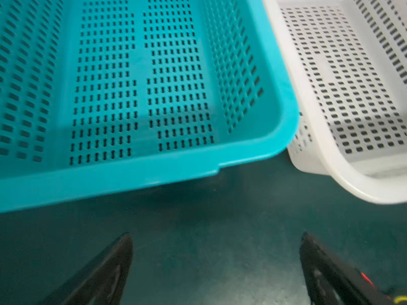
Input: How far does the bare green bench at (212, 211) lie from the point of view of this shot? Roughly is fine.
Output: Approx. 19 cm.
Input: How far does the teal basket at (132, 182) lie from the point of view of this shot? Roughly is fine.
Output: Approx. 10 cm.
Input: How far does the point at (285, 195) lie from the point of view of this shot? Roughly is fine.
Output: Approx. 20 cm.
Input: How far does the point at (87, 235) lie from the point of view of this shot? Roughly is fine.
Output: Approx. 19 cm.
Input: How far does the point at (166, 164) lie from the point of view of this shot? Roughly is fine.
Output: Approx. 10 cm.
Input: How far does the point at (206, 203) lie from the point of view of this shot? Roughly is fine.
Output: Approx. 19 cm.
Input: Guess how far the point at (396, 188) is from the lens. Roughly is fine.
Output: Approx. 10 cm.
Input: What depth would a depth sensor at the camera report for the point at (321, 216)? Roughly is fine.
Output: Approx. 19 cm.
